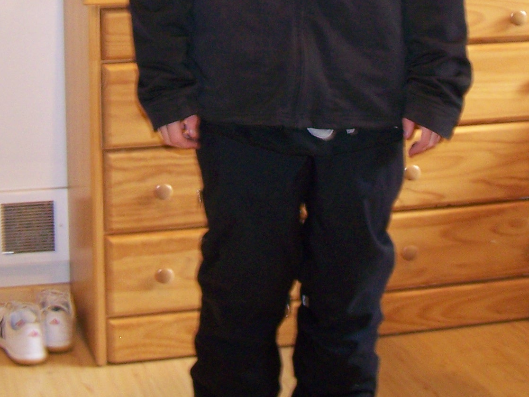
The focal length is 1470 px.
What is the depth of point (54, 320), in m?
3.566
